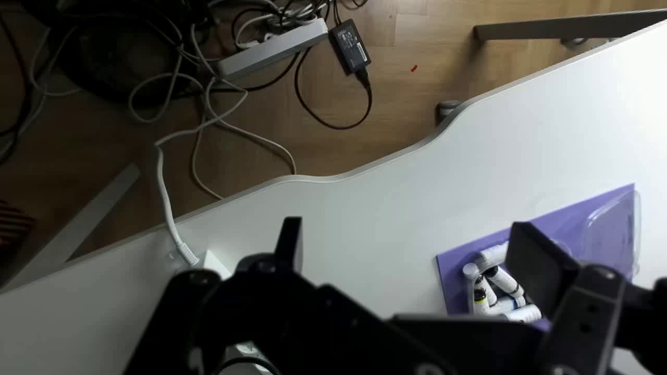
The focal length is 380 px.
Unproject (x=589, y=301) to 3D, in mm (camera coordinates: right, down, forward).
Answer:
(62, 28, 94)

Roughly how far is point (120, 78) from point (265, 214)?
1.02m

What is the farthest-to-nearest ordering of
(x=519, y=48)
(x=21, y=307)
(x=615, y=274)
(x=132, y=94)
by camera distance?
(x=519, y=48) → (x=132, y=94) → (x=21, y=307) → (x=615, y=274)

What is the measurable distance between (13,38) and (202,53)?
1.784ft

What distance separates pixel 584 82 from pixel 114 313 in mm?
684

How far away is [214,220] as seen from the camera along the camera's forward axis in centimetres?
47.7

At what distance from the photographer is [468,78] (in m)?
1.44

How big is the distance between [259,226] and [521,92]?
0.38 m

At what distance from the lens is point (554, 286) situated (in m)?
0.13

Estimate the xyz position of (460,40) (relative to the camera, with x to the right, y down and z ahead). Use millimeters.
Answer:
(453, -539, 1389)

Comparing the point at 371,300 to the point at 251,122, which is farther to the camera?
the point at 251,122

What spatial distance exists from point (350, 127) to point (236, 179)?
463mm

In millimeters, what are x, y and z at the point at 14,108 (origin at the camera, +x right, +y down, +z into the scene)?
(-1014, -257, 1208)

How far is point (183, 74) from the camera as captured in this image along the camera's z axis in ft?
4.00

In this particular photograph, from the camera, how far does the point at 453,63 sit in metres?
1.41

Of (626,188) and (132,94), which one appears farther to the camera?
(132,94)

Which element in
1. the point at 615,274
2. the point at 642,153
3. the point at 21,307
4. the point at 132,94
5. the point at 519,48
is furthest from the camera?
the point at 519,48

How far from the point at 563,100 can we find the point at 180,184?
3.995 ft

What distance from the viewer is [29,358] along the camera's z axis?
0.49 meters

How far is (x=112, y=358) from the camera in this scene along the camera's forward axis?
20.21 inches

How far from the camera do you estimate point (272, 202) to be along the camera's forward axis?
484 millimetres

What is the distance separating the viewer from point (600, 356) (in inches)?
2.94
